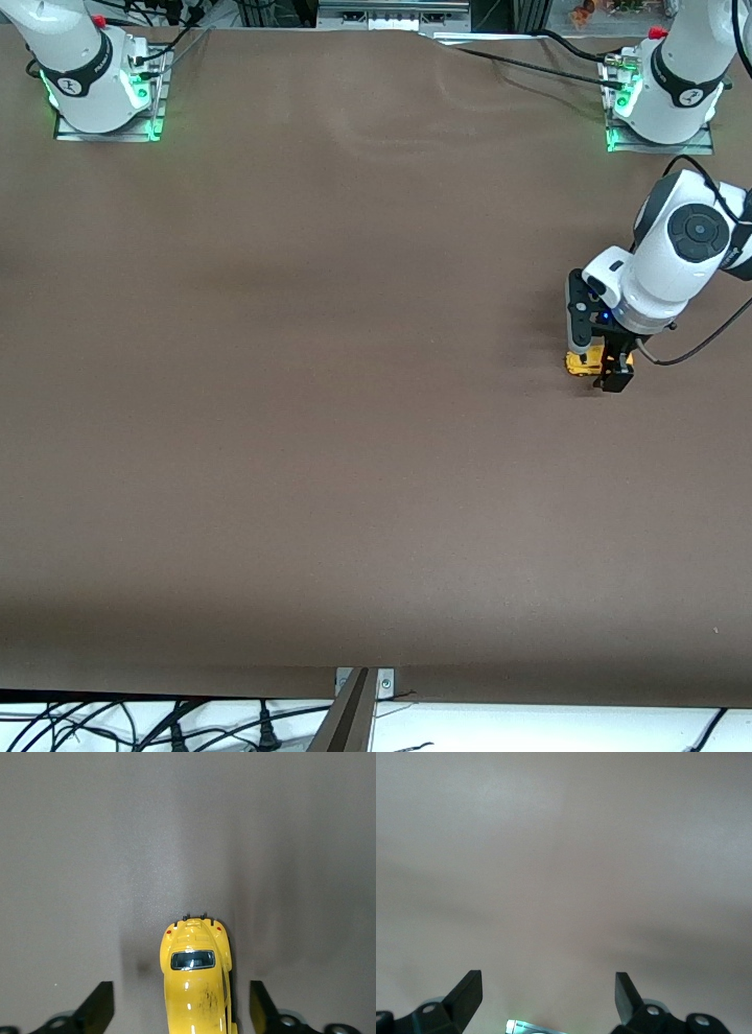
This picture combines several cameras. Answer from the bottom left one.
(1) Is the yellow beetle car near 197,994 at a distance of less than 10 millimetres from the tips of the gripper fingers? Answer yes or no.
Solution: no
